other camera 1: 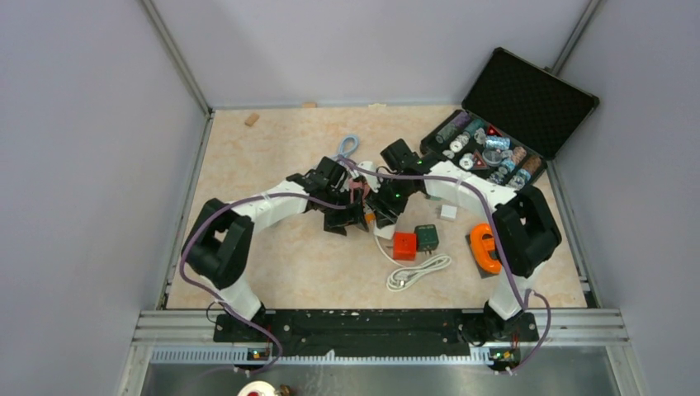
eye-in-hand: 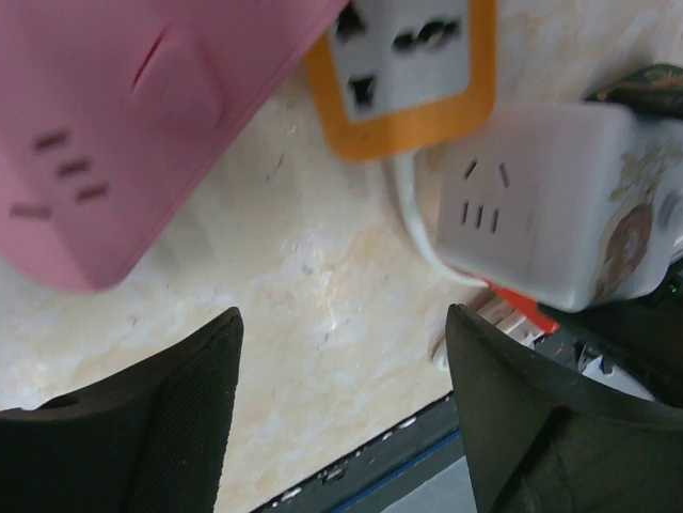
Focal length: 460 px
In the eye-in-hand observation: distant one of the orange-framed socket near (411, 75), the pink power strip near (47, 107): orange-framed socket
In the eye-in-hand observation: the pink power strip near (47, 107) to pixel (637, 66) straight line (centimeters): 25.9
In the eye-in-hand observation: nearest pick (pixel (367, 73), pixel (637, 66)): pixel (367, 73)
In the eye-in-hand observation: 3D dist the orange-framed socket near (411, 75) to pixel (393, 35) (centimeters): 1.1
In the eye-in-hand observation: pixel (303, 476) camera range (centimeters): 30.1
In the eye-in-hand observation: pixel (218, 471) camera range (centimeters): 12.1
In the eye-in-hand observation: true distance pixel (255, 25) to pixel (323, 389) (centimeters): 20.5
